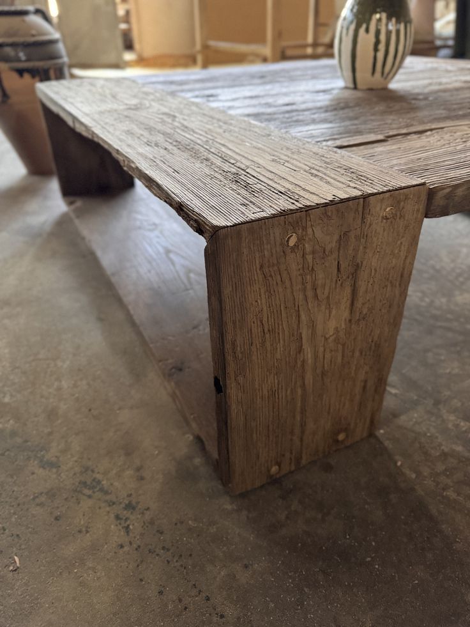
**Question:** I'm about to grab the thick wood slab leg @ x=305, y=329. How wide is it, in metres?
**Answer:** 0.264 m

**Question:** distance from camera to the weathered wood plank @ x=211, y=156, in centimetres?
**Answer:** 102.0 cm

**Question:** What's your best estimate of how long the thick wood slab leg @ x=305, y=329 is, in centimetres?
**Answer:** 42.6 cm

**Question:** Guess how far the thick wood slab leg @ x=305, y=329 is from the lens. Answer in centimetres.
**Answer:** 95.0 cm

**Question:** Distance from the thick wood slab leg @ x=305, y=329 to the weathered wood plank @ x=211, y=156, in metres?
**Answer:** 0.288 m

